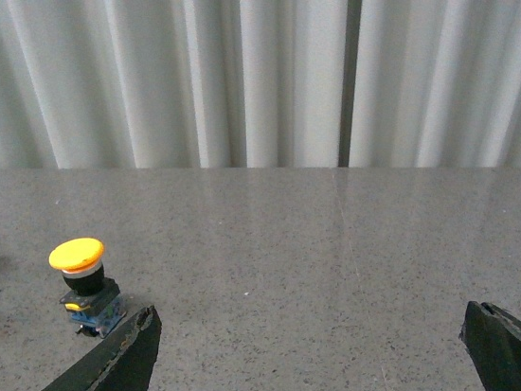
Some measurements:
remaining stroke from the jaw tips to the yellow button near (83, 283): 15.4 cm
lateral correction for the yellow button near (83, 283): Left
